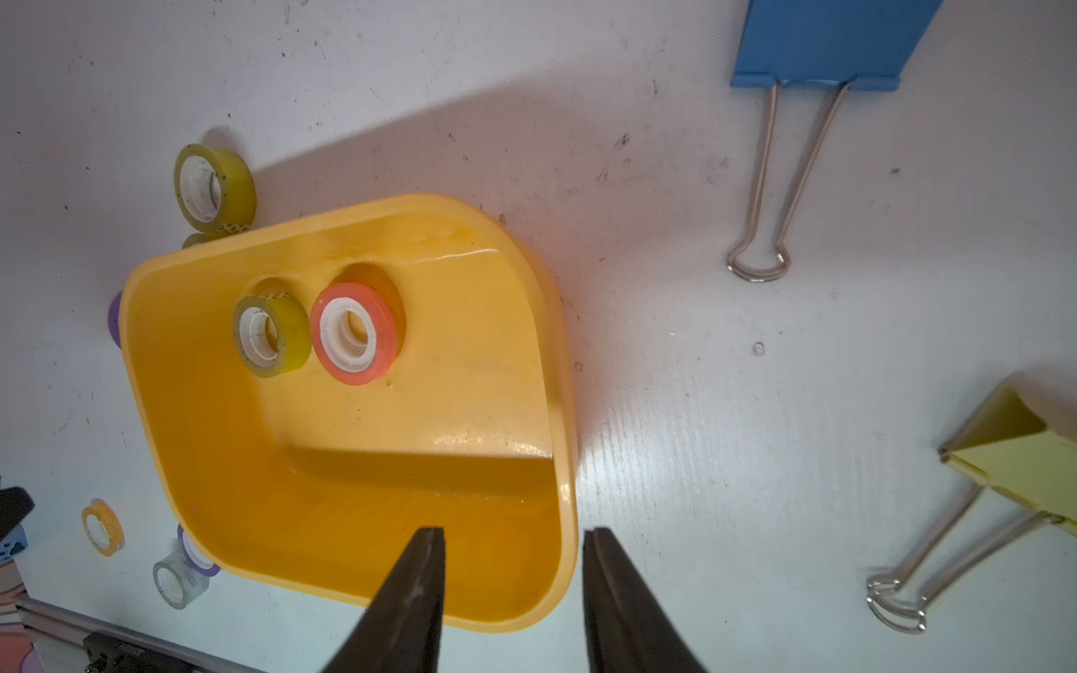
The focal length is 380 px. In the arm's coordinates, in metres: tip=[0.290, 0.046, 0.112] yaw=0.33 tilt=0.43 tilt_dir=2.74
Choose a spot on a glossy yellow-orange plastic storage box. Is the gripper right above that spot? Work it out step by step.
Glossy yellow-orange plastic storage box: at (308, 468)
Where the gripper would land: (563, 471)
Error right in the picture: about -0.199 m
Error up in the picture: about -0.069 m
Picture right, in the arm's axes = (cos(yaw), sin(yaw)) = (cos(0.33), sin(0.33)) = (0.946, 0.324)
Picture up, in the arm's axes = (-sin(yaw), cos(yaw)) = (-0.324, 0.946)
Move = error right * picture right + error up * picture up = -0.199 * (0.946, 0.324) + (-0.069) * (-0.324, 0.946) = (-0.166, -0.130) m
New position = tip + move = (0.290, 0.046) + (-0.166, -0.130) = (0.124, -0.084) m
Length of the move = sqrt((-0.166)^2 + (-0.130)^2) = 0.211 m
Lined up (within 0.02 m)? 0.211 >= 0.02, so no
